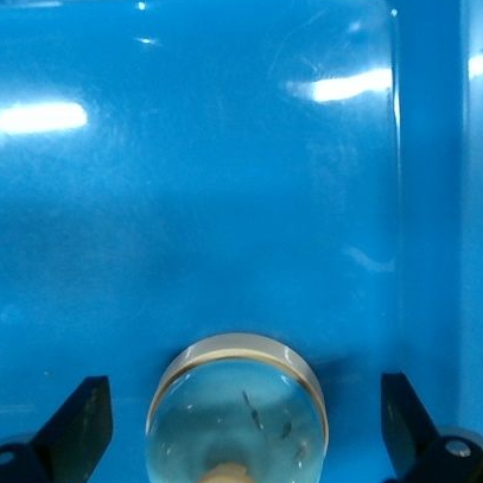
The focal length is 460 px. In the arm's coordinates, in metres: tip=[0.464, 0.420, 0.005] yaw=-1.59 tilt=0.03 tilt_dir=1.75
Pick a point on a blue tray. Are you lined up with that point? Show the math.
Blue tray: at (171, 139)
Going straight down, the gripper lands at: (245, 382)
Offset right in the image ≈ -0.024 m
Offset up in the image ≈ 0.087 m
Image right, in the arm's axes = (cos(yaw), sin(yaw)) = (cos(-1.59), sin(-1.59)) = (-0.019, -1.000)
Image up, in the arm's axes = (-sin(yaw), cos(yaw)) = (1.000, -0.019)
Move = offset right · image right + offset up · image up = -0.024 · (-0.019, -1.000) + 0.087 · (1.000, -0.019) = (0.087, 0.022) m
Goal = tip + move = (0.464, 0.420) + (0.087, 0.022) = (0.551, 0.442) m
Length of the move = √(0.087² + 0.022²) = 0.090 m
Lined up (within 0.02 m)? 0.090 ≥ 0.02, so no
